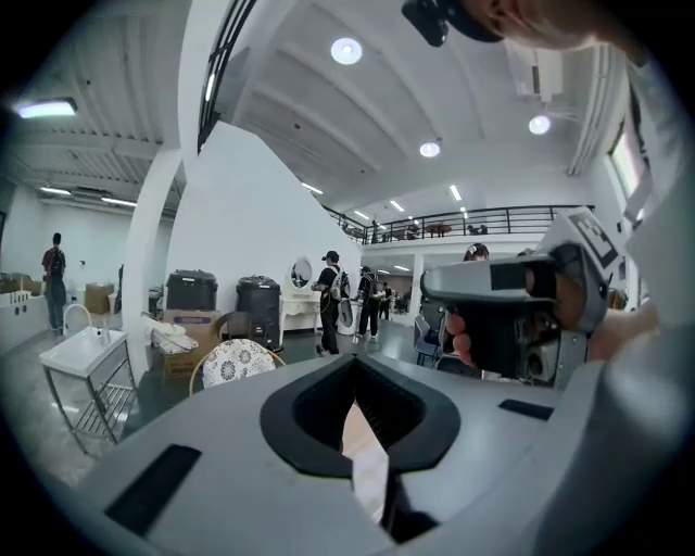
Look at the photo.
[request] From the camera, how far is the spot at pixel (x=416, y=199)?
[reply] ~257.6 inches
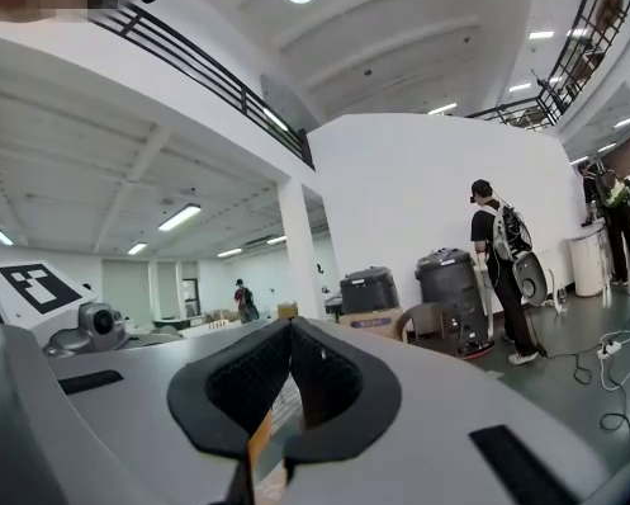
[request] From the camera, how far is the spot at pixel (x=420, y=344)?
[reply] ~59.5 inches
